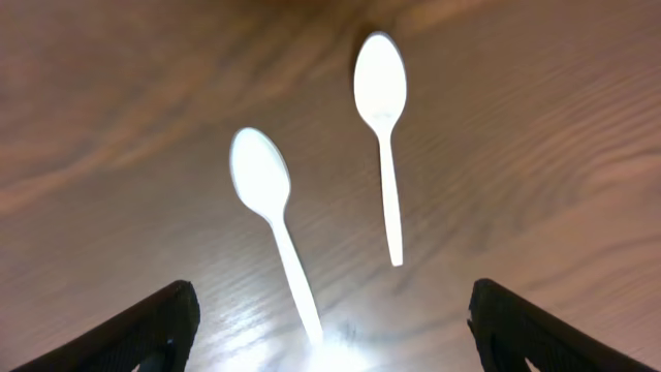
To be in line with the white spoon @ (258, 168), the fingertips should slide 5.1 cm left.
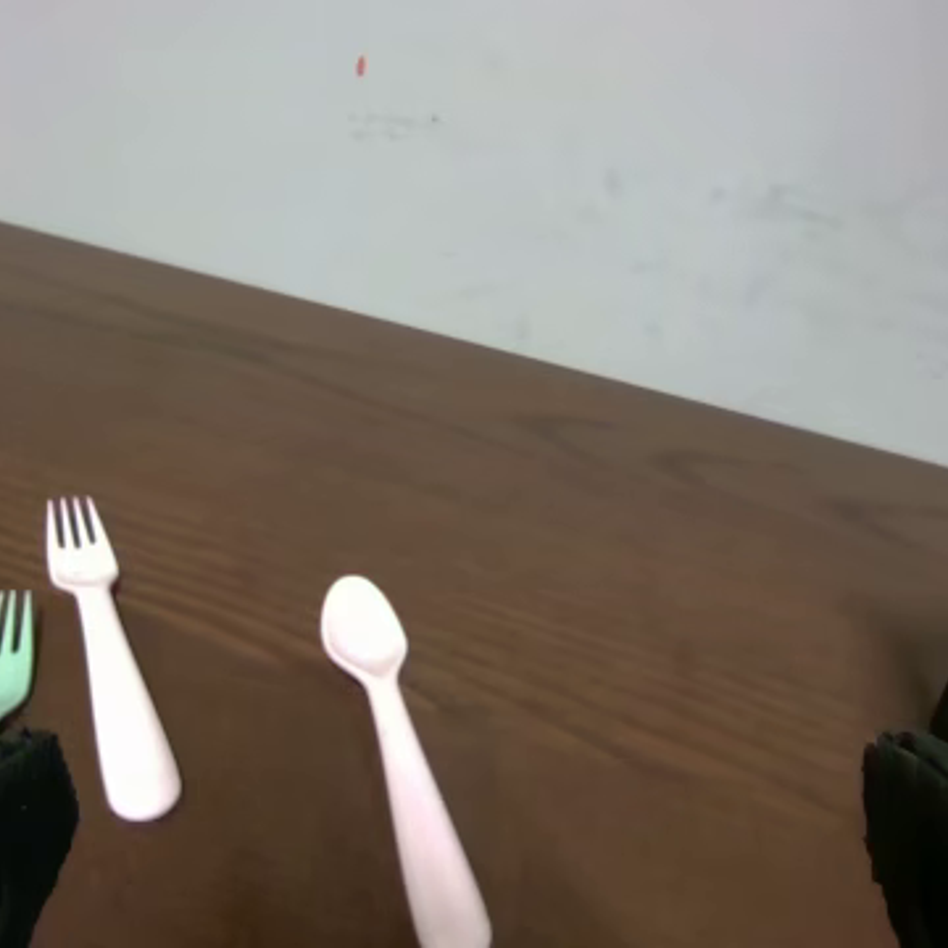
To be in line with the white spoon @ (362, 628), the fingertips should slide 3.8 cm left.
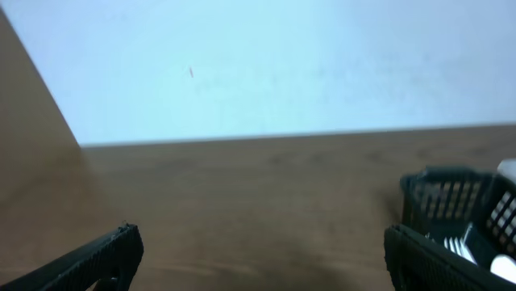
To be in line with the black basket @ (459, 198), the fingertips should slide 26.6 cm right.
